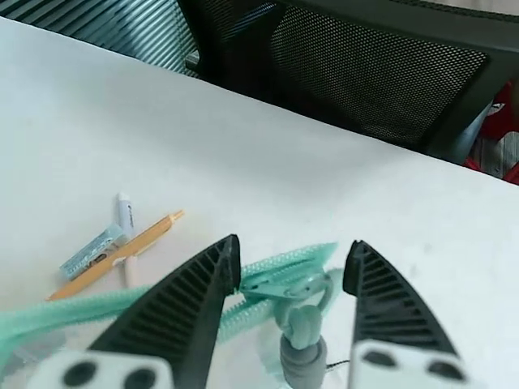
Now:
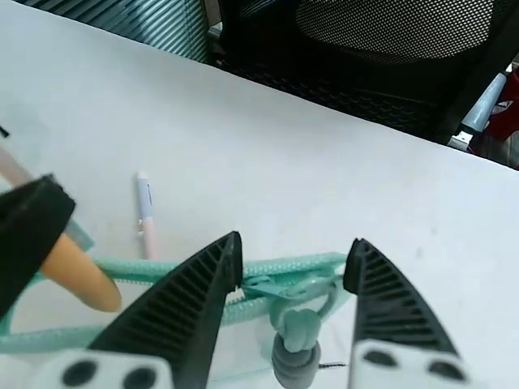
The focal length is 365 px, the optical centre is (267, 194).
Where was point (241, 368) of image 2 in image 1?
out of view
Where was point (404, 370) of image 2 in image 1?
on the gripper
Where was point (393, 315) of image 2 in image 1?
on the gripper
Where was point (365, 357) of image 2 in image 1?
on the gripper
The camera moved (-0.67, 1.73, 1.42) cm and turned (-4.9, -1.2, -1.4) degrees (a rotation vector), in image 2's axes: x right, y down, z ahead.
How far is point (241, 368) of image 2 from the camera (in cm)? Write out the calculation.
In image 1: out of view, so can't triangulate
Depth ≈ 27.0 cm
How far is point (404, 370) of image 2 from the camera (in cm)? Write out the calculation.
In image 1: it moves with the camera, so can't triangulate
Depth ≈ 7.5 cm
